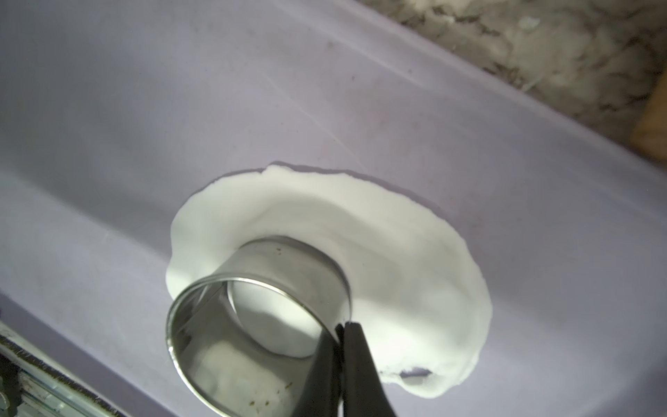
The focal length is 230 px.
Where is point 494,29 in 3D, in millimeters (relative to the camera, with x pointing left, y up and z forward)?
(-53, 56, 78)

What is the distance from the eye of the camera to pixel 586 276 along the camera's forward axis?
90 mm

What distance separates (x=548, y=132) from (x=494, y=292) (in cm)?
6.1

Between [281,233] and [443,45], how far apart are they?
3.79 inches

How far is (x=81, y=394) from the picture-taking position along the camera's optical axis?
0.20 metres

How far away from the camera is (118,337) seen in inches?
6.52

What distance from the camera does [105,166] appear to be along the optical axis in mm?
127

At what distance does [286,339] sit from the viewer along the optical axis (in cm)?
12.7

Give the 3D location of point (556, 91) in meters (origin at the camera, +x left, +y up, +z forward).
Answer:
(-0.075, 0.036, 0.079)

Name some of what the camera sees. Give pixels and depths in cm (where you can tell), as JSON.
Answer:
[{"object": "dough", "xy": [396, 231], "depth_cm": 10.0}, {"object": "metal ring cutter", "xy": [288, 268]}]

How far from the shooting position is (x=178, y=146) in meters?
0.11

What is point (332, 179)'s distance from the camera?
101mm

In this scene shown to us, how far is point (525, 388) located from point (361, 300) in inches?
3.30

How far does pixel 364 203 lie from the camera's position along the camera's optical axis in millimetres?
101

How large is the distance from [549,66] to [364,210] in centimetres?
7.7

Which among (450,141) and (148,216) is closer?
(450,141)

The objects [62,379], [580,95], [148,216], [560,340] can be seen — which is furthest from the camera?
[62,379]

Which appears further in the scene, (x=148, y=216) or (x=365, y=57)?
(x=148, y=216)
